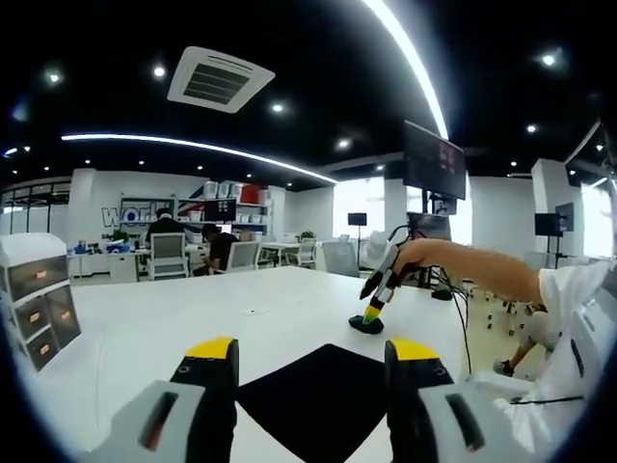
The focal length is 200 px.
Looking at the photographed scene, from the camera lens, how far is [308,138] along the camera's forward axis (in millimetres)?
3594

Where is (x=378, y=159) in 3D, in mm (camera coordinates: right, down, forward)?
(1550, -1988, 4277)

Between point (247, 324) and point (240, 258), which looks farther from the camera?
point (240, 258)

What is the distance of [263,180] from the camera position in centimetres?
608.7

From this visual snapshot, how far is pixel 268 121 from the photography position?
290.8cm

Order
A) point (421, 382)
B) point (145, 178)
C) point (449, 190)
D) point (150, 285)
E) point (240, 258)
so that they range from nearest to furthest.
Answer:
point (421, 382) → point (150, 285) → point (449, 190) → point (240, 258) → point (145, 178)

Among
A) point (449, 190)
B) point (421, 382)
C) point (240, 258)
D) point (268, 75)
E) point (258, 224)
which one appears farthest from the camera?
point (258, 224)

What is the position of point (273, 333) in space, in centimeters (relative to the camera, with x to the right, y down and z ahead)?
(-9.9, 22.7, 48.0)

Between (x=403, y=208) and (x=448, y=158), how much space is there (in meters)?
4.254

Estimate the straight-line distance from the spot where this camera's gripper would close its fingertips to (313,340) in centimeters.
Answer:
37.5

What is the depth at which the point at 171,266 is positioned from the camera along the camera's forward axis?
199.4 cm

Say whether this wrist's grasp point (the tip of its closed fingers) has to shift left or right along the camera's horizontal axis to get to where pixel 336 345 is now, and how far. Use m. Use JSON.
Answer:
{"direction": "right", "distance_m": 0.060}

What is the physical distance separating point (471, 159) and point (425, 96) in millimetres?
2729

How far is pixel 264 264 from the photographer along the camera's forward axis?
493.3 centimetres

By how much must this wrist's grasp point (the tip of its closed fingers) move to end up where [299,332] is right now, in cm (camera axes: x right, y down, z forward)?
(-3.0, 17.6, 36.8)

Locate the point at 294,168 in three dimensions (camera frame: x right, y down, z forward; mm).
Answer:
(-422, -1839, 4642)

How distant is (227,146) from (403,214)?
14.915 feet

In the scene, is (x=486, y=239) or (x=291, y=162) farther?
(x=291, y=162)

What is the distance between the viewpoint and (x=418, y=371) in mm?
70

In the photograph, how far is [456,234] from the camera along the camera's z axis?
11.897 feet

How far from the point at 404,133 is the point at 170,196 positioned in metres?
5.289

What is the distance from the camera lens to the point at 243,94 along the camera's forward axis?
5.292 ft

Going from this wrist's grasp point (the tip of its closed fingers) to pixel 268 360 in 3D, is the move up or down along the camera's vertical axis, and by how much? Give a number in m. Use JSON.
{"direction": "down", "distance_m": 0.183}

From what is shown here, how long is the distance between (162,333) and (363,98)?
3.103m

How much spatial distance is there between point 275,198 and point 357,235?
280.1cm

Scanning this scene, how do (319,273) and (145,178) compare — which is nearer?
(319,273)

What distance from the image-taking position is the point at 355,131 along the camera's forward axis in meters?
3.233
